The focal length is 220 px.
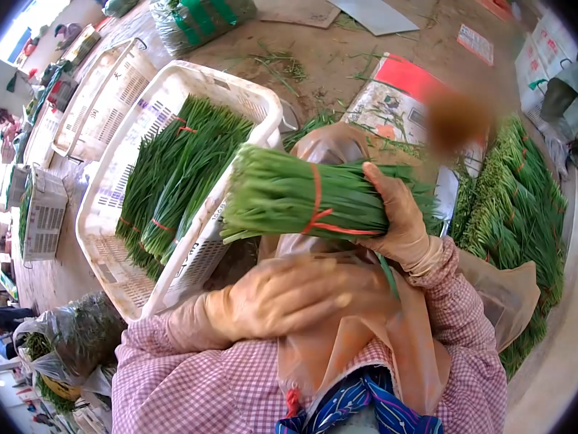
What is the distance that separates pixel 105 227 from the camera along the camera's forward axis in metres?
0.640

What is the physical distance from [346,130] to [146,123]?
2.074ft

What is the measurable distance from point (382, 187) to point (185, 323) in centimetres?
29.6

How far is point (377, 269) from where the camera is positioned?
12.67 inches

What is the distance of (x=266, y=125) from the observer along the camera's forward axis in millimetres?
408

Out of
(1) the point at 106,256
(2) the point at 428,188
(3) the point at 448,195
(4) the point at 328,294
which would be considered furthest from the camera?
(3) the point at 448,195

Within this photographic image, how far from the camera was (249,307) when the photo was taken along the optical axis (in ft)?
0.695

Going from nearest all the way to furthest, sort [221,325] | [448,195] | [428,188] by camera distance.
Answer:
[221,325] < [428,188] < [448,195]

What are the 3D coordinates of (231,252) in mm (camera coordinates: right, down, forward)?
(-206, 127, 769)

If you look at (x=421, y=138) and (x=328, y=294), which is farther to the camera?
(x=421, y=138)

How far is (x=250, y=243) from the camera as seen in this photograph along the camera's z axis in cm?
77.2

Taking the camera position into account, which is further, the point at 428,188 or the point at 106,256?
the point at 106,256

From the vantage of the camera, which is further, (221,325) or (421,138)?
(421,138)

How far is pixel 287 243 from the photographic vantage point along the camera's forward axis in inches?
14.36

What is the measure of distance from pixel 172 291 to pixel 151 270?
0.183m

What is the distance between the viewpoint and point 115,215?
2.139 feet

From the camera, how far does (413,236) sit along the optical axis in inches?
10.12

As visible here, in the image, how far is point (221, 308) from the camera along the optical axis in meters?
0.241

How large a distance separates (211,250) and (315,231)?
0.439m

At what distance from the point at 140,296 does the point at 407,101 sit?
1.172m

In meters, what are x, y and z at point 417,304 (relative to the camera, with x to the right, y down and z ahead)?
(0.152, 0.102, 0.215)

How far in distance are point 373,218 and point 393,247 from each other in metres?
0.055

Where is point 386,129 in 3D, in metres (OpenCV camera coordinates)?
(0.355, -0.316, 0.705)
